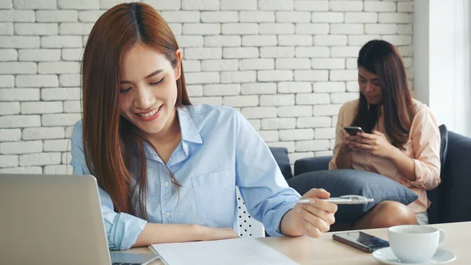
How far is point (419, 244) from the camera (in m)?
1.34
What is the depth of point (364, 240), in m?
1.55
